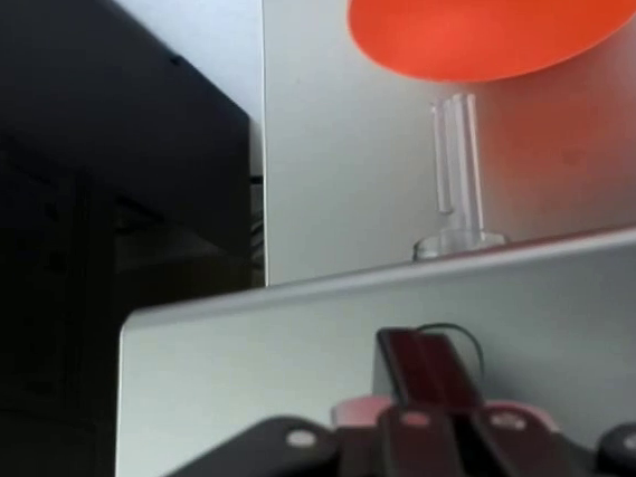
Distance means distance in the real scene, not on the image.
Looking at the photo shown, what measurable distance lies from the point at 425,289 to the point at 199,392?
0.214ft

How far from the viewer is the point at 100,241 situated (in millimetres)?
449

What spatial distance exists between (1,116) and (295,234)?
0.171 m

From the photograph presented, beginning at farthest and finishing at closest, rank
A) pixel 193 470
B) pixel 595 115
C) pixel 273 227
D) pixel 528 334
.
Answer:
1. pixel 273 227
2. pixel 595 115
3. pixel 528 334
4. pixel 193 470

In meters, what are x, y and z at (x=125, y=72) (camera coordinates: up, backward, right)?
(0.101, -0.499, -0.117)

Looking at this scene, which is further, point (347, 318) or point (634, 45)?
point (634, 45)

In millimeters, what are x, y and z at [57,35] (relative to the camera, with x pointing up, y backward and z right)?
(109, -442, -140)

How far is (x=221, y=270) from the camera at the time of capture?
1.884ft

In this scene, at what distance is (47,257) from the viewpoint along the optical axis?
405 mm

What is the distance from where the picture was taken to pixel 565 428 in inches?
6.65

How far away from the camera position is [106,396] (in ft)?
1.431

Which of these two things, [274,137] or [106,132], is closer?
[274,137]

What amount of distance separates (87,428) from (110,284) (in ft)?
0.270

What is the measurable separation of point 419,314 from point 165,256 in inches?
13.51

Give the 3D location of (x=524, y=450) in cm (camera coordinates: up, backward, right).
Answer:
(-3.1, -11.9, 3.0)

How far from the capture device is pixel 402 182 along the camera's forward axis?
0.307 metres

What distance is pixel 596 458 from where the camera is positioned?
124 millimetres

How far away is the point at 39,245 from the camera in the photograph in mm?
401

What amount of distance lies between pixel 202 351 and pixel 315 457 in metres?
0.104

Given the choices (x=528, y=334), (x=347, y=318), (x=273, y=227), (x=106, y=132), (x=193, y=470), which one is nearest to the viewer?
(x=193, y=470)

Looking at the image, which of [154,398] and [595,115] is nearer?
[154,398]

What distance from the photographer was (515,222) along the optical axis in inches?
11.19

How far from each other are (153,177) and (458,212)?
32.0cm
